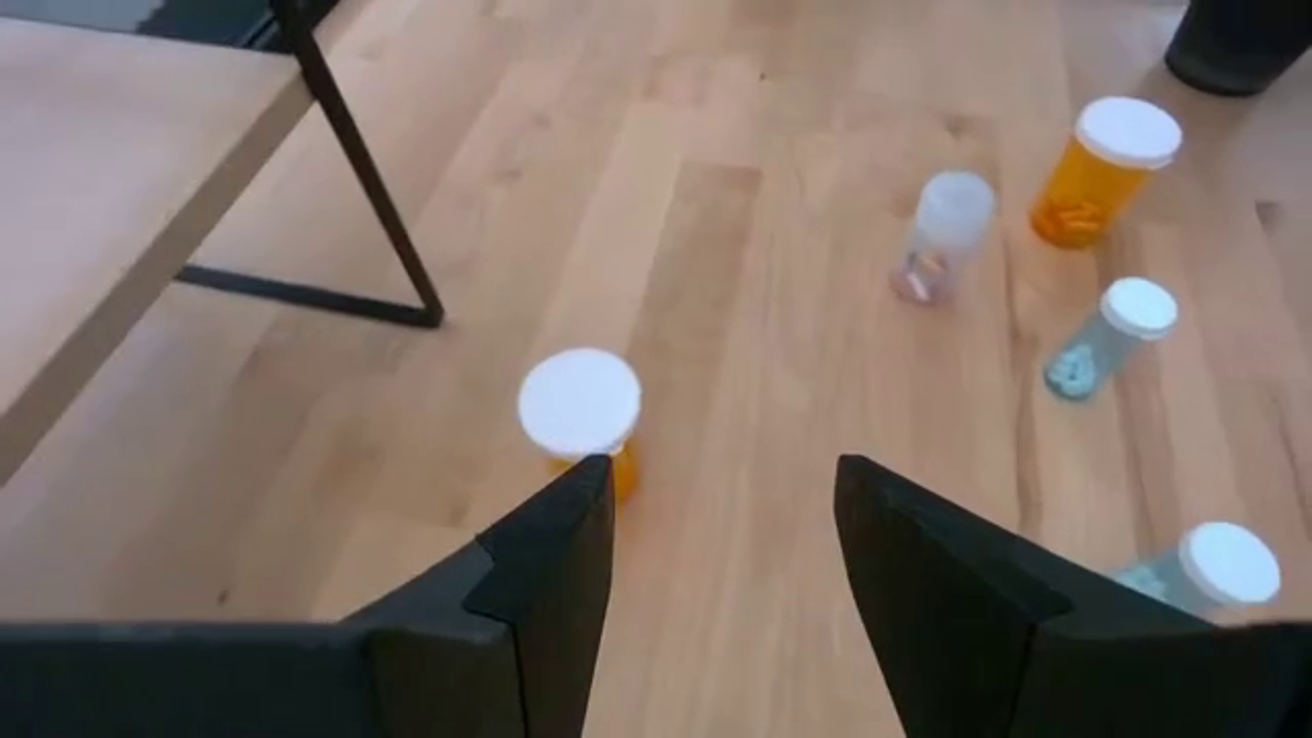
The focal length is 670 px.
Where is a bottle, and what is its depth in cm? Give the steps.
Pixel: (954, 212)
Endpoints: (921, 302), (968, 172)
Span in pixels = √((968 − 921)² + (302 − 172)²) = 138 px
Physical span ≈ 6.6 cm
Depth = focal length × physical span ÷ span in pixels = 670 × 6.6 ÷ 138 = 32.0 cm
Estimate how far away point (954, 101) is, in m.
0.431
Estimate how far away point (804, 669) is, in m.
0.253
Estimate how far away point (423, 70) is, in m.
0.456
